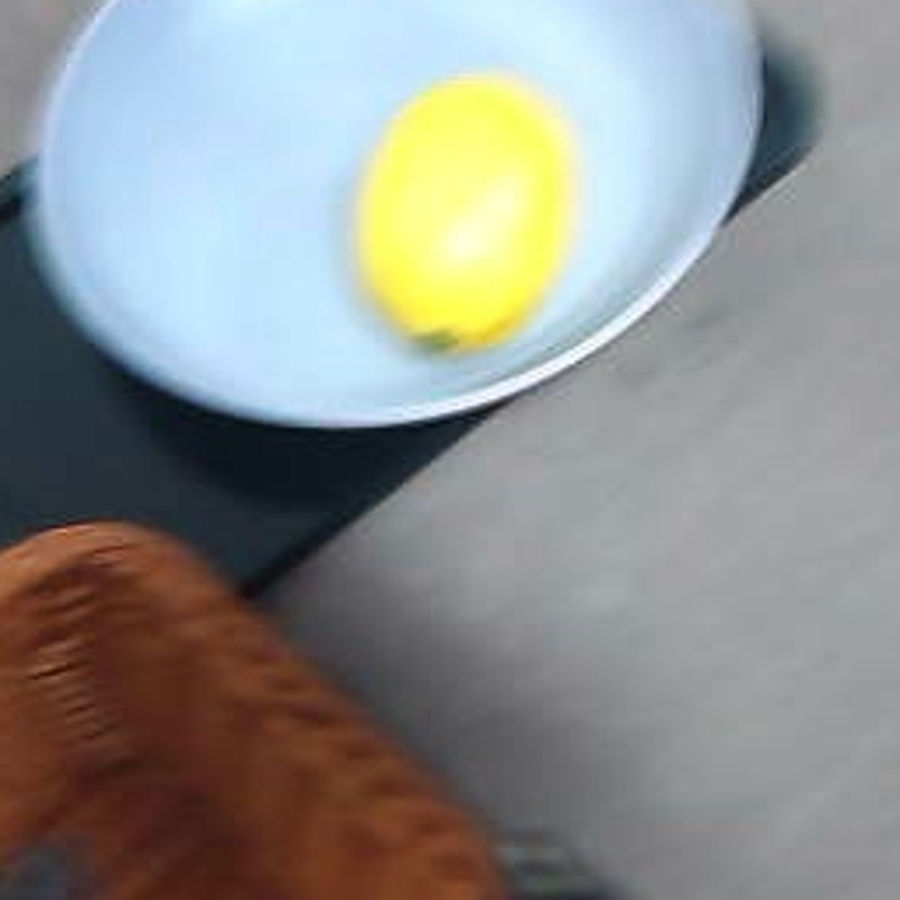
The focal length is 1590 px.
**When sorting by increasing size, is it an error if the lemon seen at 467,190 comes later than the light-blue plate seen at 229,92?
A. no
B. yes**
B

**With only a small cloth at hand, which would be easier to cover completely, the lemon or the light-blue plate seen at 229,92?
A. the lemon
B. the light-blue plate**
A

